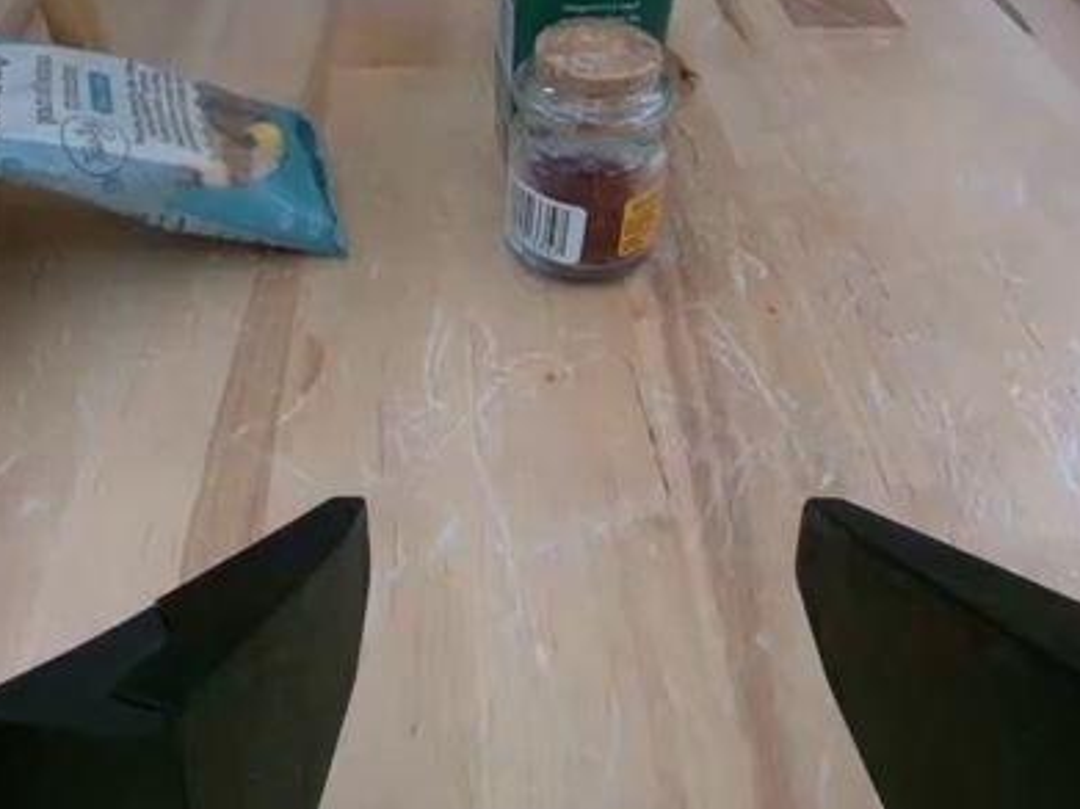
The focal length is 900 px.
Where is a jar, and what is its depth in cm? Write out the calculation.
Pixel: (589, 86)
Endpoints: (578, 278), (598, 20)
Size in pixels = √((598 - 578)² + (278 - 20)²) = 259 px
Actual size ≈ 6.4 cm
Distance from the camera = focal length × actual size / size in pixels = 900 × 6.4 / 259 = 22.2 cm
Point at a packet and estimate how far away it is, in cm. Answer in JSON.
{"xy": [67, 120], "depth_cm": 21.4}
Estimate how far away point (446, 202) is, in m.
0.270
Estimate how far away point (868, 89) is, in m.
0.315
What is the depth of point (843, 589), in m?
0.093
